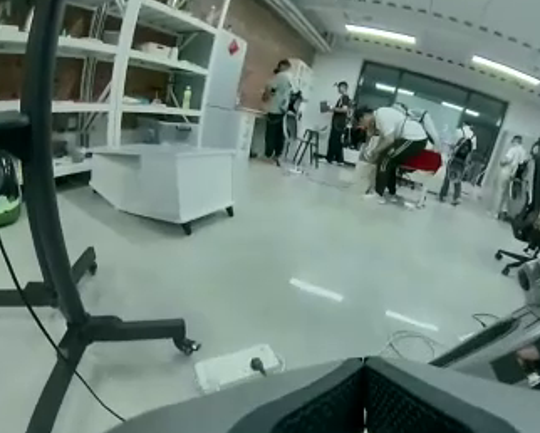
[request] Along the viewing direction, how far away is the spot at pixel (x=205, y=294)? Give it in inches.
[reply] It's 38.9 in away.
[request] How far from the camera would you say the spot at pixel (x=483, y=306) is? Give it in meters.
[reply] Estimated at 0.980 m.
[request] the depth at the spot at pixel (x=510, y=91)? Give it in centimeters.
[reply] Maybe 355.7 cm.
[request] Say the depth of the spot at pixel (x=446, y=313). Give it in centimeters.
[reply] 93.6 cm from the camera.
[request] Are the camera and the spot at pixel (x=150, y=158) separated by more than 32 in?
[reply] yep
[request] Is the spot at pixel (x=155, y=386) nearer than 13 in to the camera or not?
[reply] nope
